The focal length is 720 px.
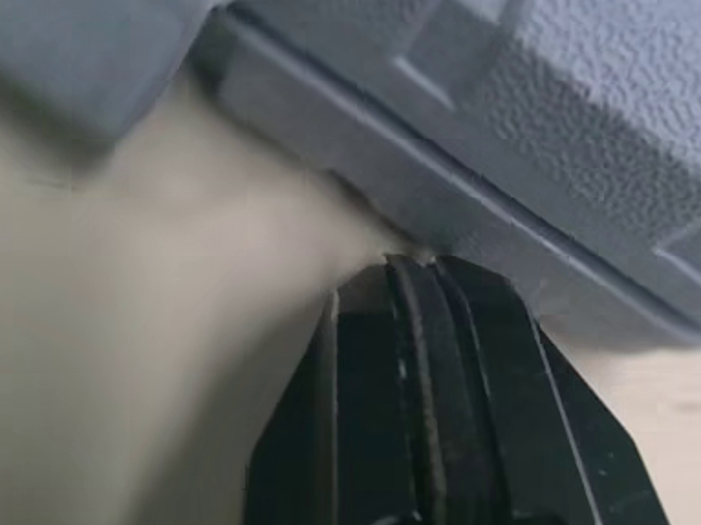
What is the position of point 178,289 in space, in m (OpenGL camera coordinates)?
(-0.021, -0.003, -0.090)

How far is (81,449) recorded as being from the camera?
84 mm

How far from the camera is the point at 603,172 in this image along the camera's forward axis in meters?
0.07

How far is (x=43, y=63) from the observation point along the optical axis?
3.09 inches

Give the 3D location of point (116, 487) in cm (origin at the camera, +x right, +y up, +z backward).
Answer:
(-2.7, -2.6, -8.4)

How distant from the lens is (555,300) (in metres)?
0.09

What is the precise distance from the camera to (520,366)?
0.07 m

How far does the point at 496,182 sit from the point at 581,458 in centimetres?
3.0

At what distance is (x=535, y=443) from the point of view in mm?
61

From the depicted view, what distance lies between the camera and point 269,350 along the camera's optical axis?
92mm

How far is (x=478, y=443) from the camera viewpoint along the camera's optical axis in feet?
0.20

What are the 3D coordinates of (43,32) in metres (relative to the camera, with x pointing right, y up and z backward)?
(-0.032, 0.024, -0.075)

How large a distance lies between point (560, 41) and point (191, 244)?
5.0cm

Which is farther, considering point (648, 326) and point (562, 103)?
point (648, 326)

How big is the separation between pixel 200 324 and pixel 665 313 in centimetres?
5.7

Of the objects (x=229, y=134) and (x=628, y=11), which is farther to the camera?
(x=229, y=134)

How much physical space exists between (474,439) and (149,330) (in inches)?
1.76

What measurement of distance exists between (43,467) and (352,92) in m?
0.05

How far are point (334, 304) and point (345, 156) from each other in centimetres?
2.1

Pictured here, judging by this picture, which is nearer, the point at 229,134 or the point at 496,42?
the point at 496,42

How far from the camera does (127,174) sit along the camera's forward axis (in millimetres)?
88
